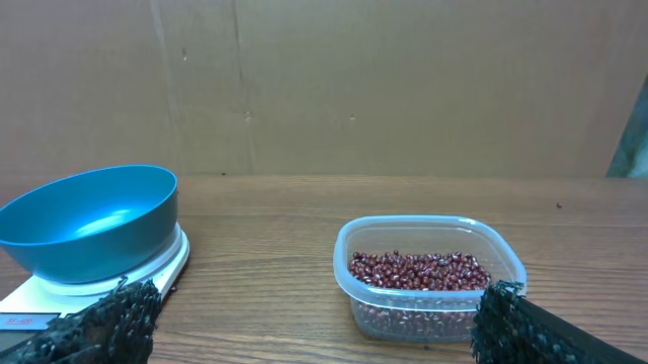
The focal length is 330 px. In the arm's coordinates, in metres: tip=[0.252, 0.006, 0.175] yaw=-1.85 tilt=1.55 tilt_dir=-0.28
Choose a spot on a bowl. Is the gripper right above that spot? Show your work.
Bowl: pixel (117, 206)
Spot straight below the gripper: below the image
Offset right in the image: about -0.264 m
Offset up in the image: about 0.292 m
Image right, in the arm's axes = (cos(yaw), sin(yaw)) = (cos(-1.85), sin(-1.85)) = (-0.276, -0.961)
Image up, in the arm's axes = (-sin(yaw), cos(yaw)) = (0.961, -0.276)
Move = offset right * image right + offset up * image up = -0.264 * (-0.276, -0.961) + 0.292 * (0.961, -0.276) = (0.353, 0.173) m
Goal = tip + move = (0.252, 0.006) + (0.353, 0.173) = (0.605, 0.179) m
Length of the move = sqrt(0.353^2 + 0.173^2) = 0.393 m
Lined up (within 0.02 m)? 0.393 >= 0.02, so no
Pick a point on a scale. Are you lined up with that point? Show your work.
Scale: pixel (44, 299)
Spot straight below the gripper: below the image
Offset right in the image: about -0.277 m
Offset up in the image: about 0.168 m
Image right, in the arm's axes = (cos(yaw), sin(yaw)) = (cos(-1.85), sin(-1.85)) = (-0.276, -0.961)
Image up, in the arm's axes = (-sin(yaw), cos(yaw)) = (0.961, -0.276)
Move = offset right * image right + offset up * image up = -0.277 * (-0.276, -0.961) + 0.168 * (0.961, -0.276) = (0.238, 0.220) m
Goal = tip + move = (0.252, 0.006) + (0.238, 0.220) = (0.490, 0.226) m
Length of the move = sqrt(0.238^2 + 0.220^2) = 0.324 m
Lined up (within 0.02 m)? 0.324 >= 0.02, so no
